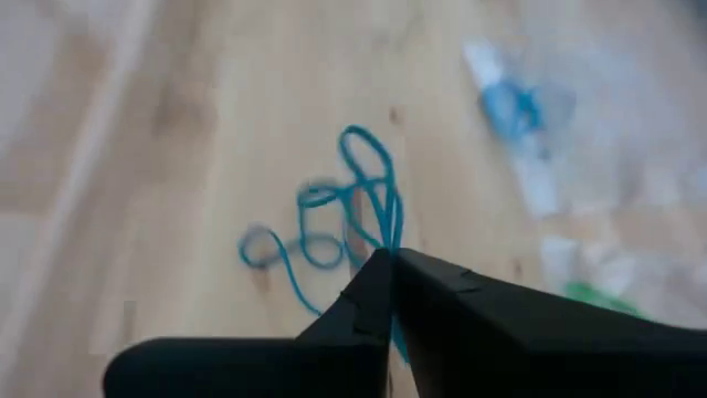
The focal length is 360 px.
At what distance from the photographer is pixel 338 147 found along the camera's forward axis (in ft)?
0.808

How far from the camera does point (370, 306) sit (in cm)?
6.8

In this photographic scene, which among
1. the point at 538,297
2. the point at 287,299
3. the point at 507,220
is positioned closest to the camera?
the point at 538,297

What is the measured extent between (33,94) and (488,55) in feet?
1.144

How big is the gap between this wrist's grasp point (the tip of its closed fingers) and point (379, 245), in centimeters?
10.5

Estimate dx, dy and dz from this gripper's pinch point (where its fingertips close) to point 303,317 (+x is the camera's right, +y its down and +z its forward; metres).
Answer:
(-0.039, 0.044, 0.083)

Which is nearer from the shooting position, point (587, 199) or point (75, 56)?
point (587, 199)

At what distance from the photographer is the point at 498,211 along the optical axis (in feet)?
0.758

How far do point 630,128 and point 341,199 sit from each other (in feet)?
0.765

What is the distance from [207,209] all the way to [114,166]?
0.232 ft

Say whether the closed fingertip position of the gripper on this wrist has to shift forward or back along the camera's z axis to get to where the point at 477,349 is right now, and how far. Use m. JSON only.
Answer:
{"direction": "back", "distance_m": 0.056}

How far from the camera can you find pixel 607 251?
22.3 centimetres

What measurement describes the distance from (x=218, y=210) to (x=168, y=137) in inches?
2.72

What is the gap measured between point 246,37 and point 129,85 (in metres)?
0.097

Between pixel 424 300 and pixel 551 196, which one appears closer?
pixel 424 300

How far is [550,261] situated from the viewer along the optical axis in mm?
217

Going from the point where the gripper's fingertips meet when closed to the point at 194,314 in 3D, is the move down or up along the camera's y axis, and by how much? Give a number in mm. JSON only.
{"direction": "down", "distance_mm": 42}

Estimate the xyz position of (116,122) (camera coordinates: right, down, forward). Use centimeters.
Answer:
(-16.5, -5.4, 24.4)

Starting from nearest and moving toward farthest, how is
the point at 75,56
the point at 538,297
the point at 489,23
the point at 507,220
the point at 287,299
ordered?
1. the point at 538,297
2. the point at 287,299
3. the point at 507,220
4. the point at 75,56
5. the point at 489,23

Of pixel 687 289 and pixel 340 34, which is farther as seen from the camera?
pixel 340 34

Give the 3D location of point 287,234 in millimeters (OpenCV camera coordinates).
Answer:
(-40, 20, 214)

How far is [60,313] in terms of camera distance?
185 millimetres

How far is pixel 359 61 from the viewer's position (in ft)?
0.945

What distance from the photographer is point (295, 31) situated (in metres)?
0.300

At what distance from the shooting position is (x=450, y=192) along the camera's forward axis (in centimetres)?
23.5

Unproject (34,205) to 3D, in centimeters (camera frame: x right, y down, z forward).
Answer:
(-19.2, 0.2, 21.2)

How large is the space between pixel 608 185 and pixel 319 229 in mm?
202
